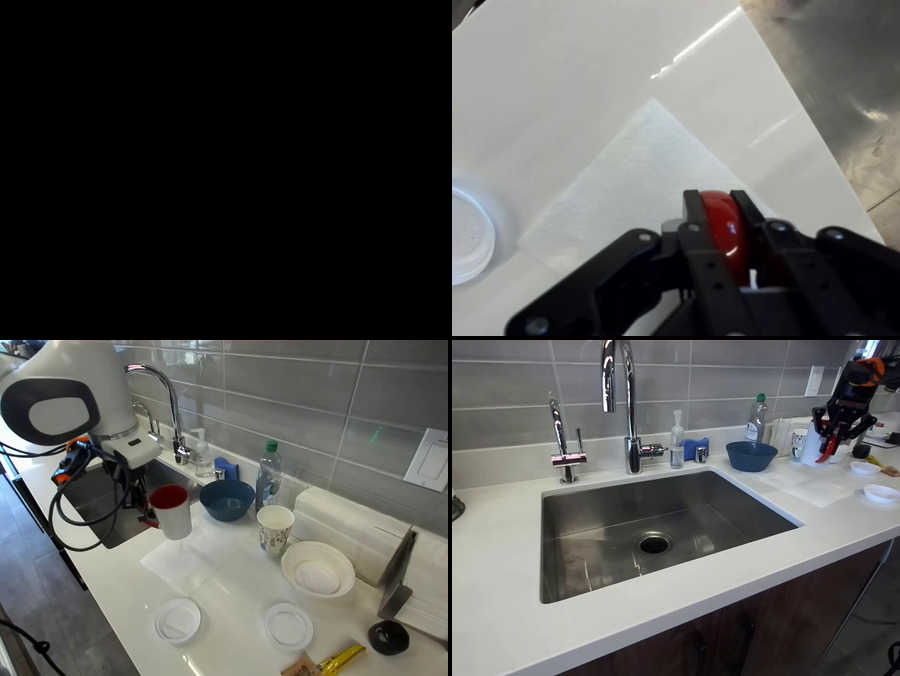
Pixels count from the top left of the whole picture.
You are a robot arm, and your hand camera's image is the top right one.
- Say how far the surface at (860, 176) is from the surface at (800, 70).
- roughly 19.8cm
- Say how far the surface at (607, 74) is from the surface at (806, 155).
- roughly 19.2cm
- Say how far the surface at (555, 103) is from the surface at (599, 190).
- roughly 8.3cm
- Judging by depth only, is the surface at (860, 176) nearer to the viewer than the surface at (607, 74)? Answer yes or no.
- no
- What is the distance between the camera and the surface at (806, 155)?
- About 32.2cm.
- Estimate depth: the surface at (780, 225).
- It's roughly 13.0cm from the lens.
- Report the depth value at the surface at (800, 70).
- Close to 46.9cm.
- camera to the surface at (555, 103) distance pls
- Estimated at 27.2cm.
